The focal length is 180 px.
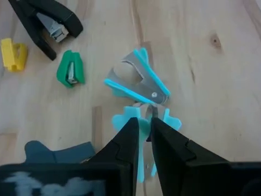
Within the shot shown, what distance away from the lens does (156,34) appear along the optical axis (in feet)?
0.630

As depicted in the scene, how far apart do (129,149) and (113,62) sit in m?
0.139

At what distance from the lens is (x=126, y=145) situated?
0.232 ft

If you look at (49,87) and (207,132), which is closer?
(207,132)

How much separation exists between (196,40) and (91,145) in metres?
0.141

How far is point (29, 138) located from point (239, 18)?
9.60 inches

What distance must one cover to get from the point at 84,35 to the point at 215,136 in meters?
0.186

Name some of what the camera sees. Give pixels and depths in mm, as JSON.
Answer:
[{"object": "teal staple remover", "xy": [146, 122], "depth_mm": 112}]

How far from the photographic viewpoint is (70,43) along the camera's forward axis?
223 millimetres

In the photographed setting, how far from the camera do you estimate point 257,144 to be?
126mm

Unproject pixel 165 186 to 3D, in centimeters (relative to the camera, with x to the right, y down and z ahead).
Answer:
(1.6, 4.1, 8.1)

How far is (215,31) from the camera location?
0.173m

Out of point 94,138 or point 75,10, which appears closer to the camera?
point 94,138

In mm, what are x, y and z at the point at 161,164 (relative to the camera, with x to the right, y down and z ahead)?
(15, 32, 84)

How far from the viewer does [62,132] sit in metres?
0.175

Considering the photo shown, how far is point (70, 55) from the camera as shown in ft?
0.623

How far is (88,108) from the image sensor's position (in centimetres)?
17.7

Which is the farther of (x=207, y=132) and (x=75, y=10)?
(x=75, y=10)
